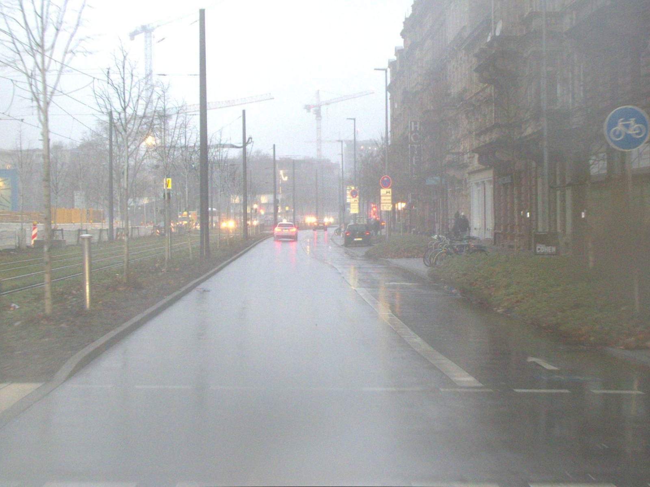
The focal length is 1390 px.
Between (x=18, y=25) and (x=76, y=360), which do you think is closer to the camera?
(x=76, y=360)

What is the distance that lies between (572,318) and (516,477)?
39.6ft

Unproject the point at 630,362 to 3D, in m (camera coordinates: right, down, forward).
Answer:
(4.04, 1.57, 18.45)

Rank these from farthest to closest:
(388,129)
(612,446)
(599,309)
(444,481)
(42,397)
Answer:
(388,129), (599,309), (612,446), (42,397), (444,481)

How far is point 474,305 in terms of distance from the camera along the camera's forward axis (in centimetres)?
3182

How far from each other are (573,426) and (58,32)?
902cm

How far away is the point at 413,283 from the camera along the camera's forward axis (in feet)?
213

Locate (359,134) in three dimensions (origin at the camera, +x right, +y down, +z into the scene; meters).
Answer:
(1.63, -5.05, 64.98)

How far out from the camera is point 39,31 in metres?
19.6

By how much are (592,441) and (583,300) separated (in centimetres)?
403

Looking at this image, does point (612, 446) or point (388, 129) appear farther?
point (388, 129)

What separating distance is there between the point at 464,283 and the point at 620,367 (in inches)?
647

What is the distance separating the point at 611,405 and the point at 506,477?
35.0 ft

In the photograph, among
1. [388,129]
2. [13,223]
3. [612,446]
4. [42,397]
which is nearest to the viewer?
[42,397]

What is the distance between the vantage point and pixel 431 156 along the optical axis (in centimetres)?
6475

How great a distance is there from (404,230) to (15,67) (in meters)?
46.2

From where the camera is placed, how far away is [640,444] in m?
18.4

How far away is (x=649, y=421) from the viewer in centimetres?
1843

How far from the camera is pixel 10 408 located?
37.0ft

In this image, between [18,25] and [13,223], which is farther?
[13,223]

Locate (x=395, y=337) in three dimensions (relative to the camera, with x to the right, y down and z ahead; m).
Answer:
(3.28, 4.33, 64.92)

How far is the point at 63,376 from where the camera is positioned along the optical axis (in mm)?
13450

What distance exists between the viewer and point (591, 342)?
62.3 ft
